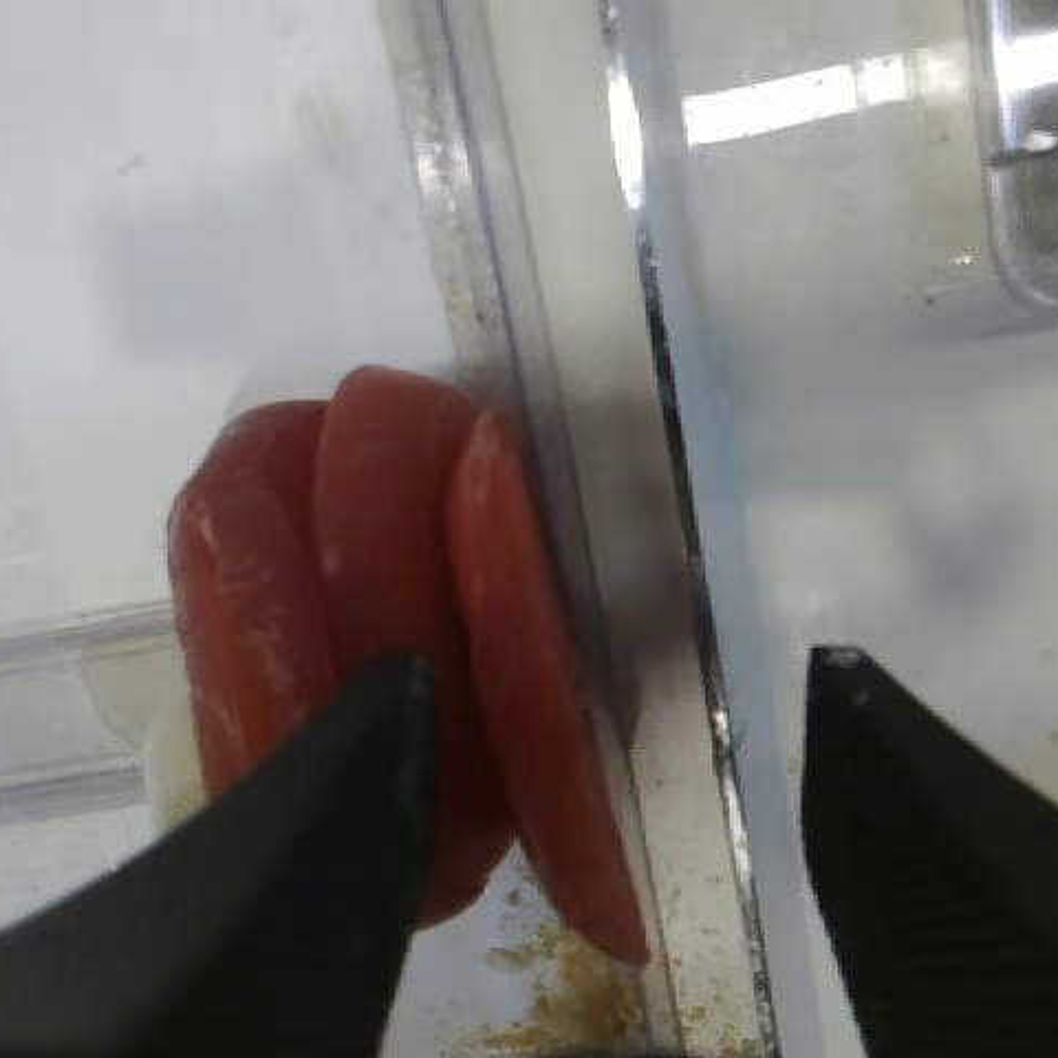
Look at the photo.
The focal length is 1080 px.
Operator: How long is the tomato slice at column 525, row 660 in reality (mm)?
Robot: Along its longest axis, the tomato slice at column 525, row 660 measures 70 millimetres.
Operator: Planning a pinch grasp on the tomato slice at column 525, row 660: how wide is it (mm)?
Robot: From the image, the width of the tomato slice at column 525, row 660 is estimated at 12 millimetres.
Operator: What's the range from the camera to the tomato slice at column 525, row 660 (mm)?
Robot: Along the camera's viewing axis, the tomato slice at column 525, row 660 is 136 millimetres out.
